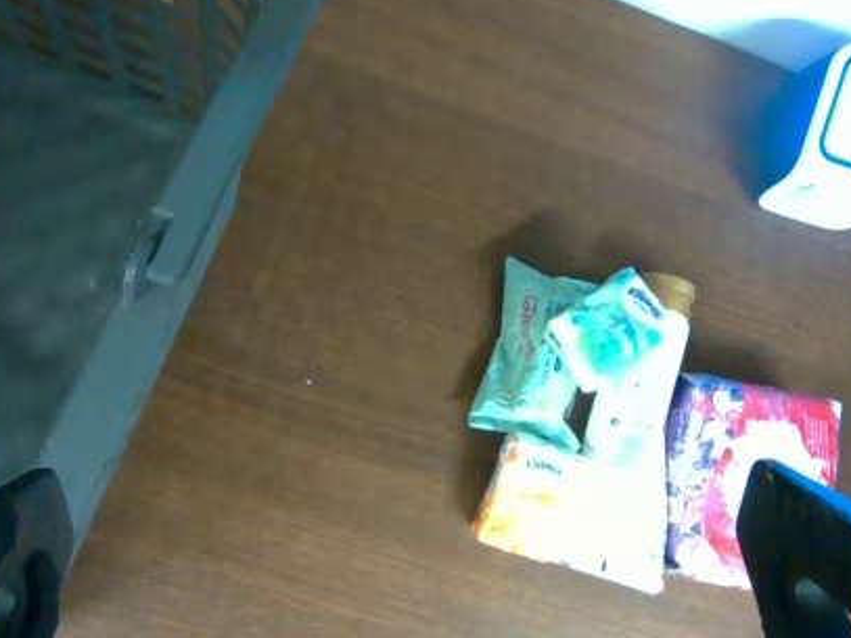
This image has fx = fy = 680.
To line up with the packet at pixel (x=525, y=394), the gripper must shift right.
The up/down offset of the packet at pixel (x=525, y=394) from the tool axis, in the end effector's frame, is 21.0 centimeters down.
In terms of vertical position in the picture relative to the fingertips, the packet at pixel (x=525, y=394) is further up.
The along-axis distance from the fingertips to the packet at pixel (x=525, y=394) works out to 30.3 centimeters.
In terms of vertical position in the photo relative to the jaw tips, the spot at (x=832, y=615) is further down.
